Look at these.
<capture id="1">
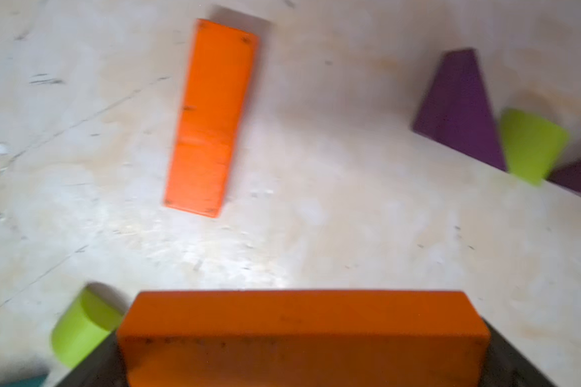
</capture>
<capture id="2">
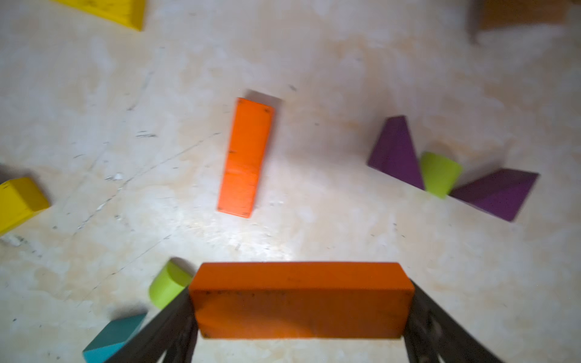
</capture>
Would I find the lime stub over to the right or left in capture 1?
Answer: right
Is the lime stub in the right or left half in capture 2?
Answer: right
